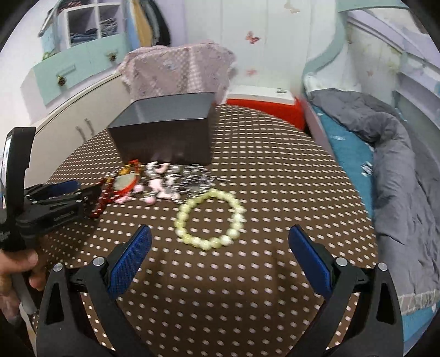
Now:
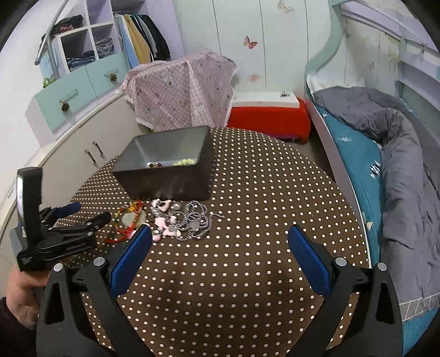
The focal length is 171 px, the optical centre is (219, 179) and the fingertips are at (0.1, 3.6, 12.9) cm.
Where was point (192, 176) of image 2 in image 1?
[194, 138]
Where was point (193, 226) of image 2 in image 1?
[192, 189]
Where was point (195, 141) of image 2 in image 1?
[199, 106]
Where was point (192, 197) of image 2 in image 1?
[192, 161]
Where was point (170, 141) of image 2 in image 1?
[172, 104]
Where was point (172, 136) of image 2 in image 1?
[174, 100]
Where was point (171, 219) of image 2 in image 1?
[168, 181]
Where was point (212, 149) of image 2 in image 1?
[216, 117]
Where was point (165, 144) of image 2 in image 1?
[166, 107]
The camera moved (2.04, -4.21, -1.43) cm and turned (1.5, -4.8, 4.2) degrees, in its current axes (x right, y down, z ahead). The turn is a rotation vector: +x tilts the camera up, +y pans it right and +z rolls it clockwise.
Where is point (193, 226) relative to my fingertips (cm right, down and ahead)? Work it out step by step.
Match in image 1: (192, 189)
Lens distortion: too large to triangulate
Estimated depth ≈ 20.7 cm
Right of the camera ≈ -3.3 cm
Down from the camera ≈ 6.0 cm
Offset = (right, down, depth) - fingertips = (-3.3, 6.0, 20.7) - (0.1, 3.6, 12.9) = (-3.4, 2.4, 7.8) cm
Between the fingers? no
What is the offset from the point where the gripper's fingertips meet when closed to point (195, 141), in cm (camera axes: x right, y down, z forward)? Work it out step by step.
Match in image 1: (199, 106)
Lens distortion: too large to triangulate
Estimated depth ≈ 27.7 cm
Right of the camera = (x - centre x) × depth / focal length = (195 - 219) × 27.7 / 171 = -3.9 cm
Down from the camera = (y - centre y) × depth / focal length = (141 - 179) × 27.7 / 171 = -6.2 cm
Offset = (right, down, depth) - fingertips = (-3.9, -6.2, 27.7) - (0.1, 3.6, 12.9) = (-4.0, -9.8, 14.8) cm
Between the fingers? no
